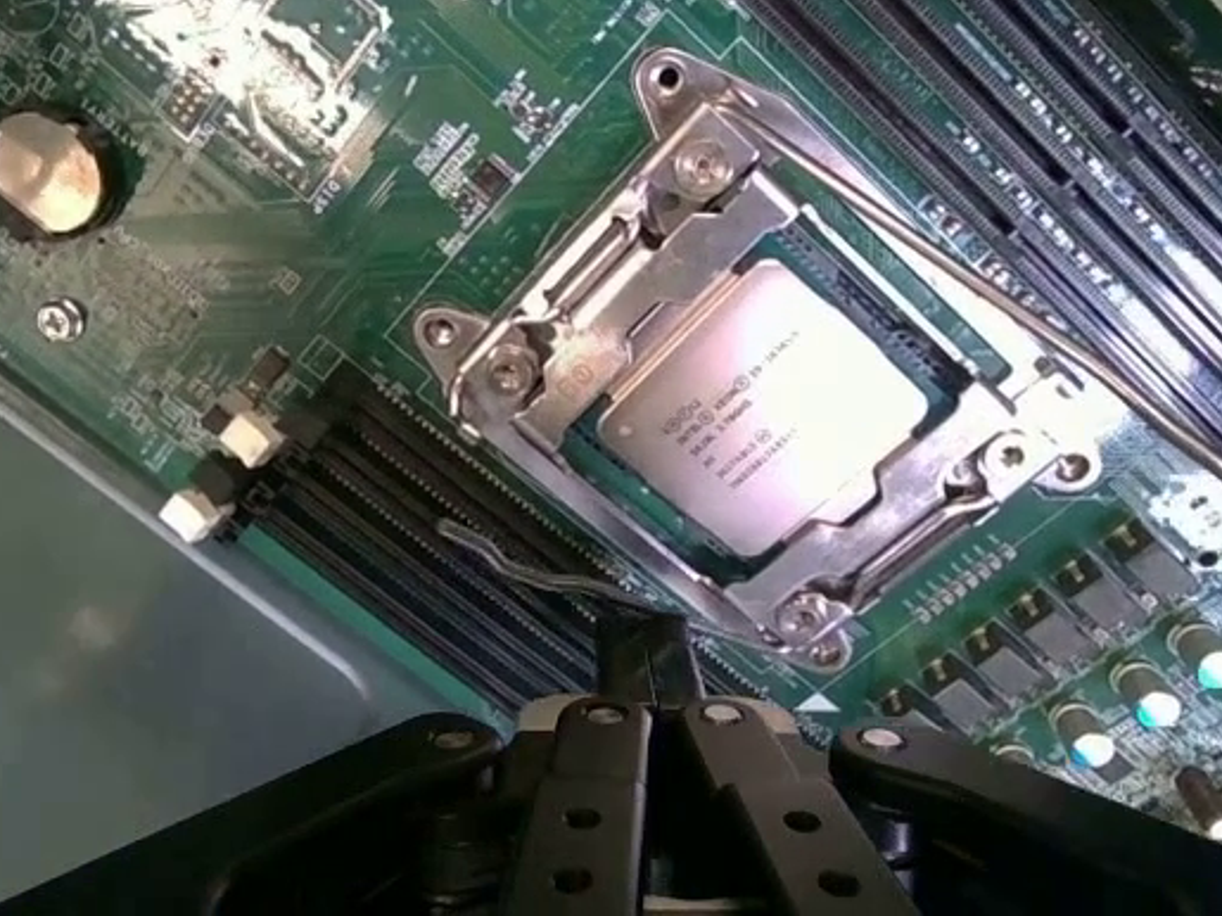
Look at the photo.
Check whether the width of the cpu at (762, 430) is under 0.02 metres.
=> no
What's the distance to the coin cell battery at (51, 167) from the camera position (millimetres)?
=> approximately 153 millimetres
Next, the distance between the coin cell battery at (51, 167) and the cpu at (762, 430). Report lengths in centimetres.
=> approximately 12.5 centimetres
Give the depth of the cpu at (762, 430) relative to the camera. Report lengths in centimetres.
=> approximately 15.5 centimetres
